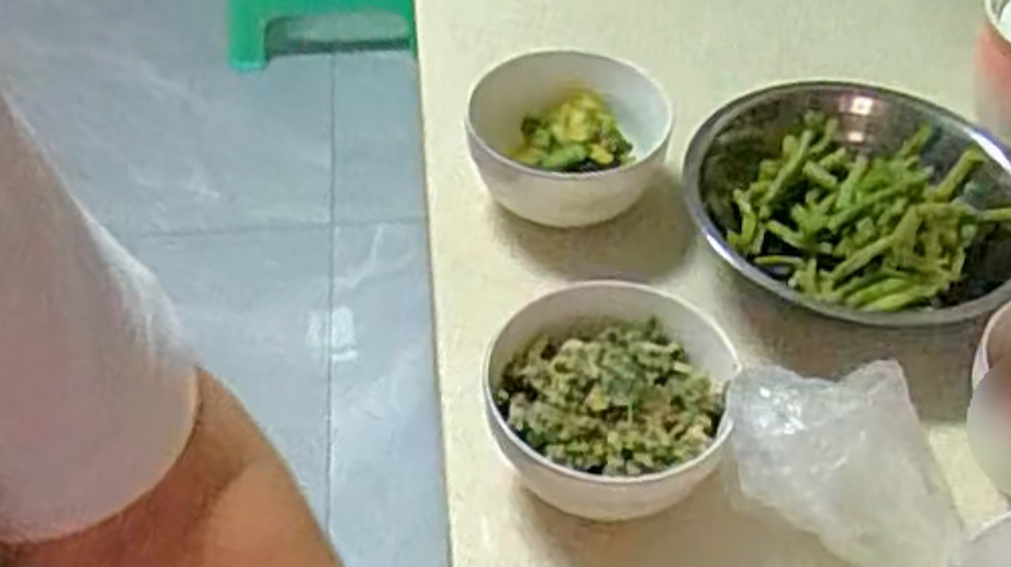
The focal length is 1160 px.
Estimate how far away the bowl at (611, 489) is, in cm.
52.0
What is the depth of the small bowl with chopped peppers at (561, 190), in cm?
64.0
